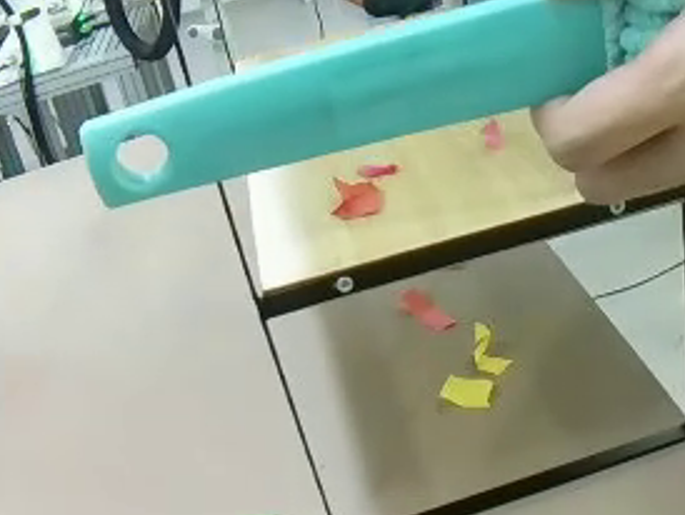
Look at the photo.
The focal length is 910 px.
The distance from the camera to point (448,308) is 63.4cm.
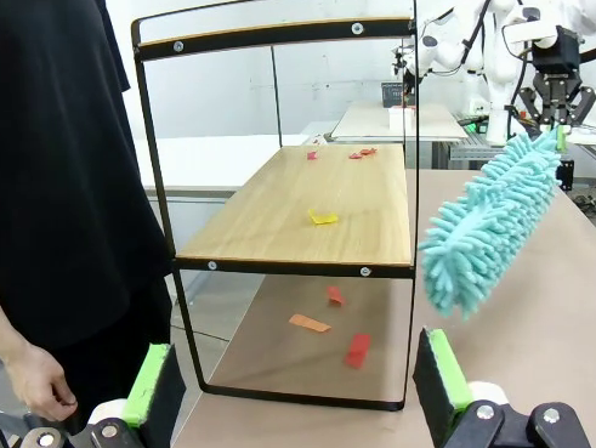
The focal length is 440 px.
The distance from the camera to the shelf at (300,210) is 44.2cm.
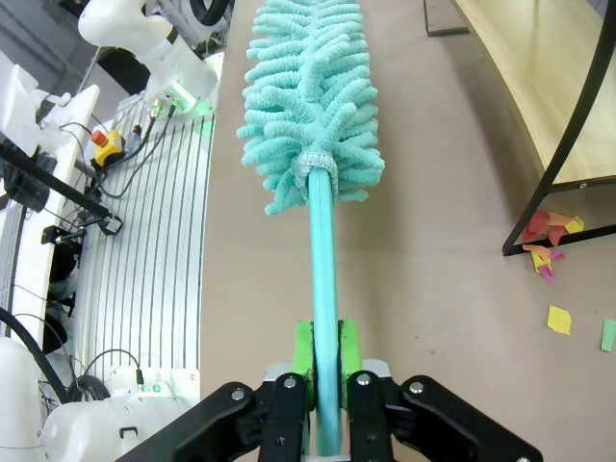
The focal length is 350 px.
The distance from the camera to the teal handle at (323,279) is 13.5cm.
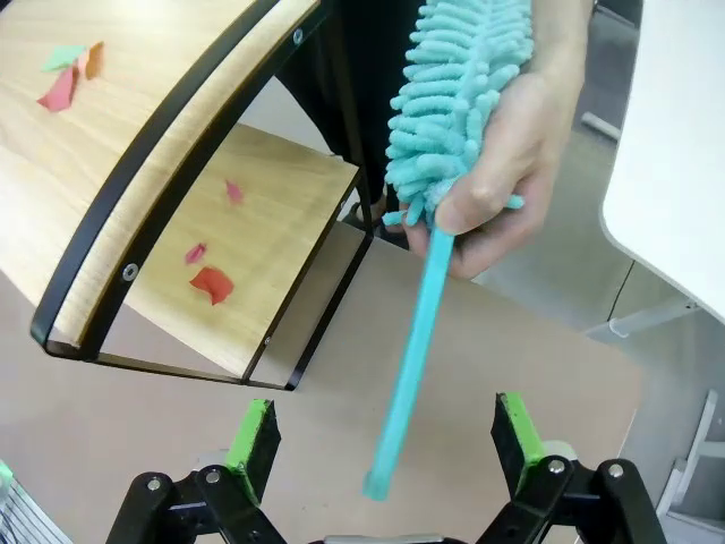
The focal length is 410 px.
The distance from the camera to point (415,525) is 38.9cm.
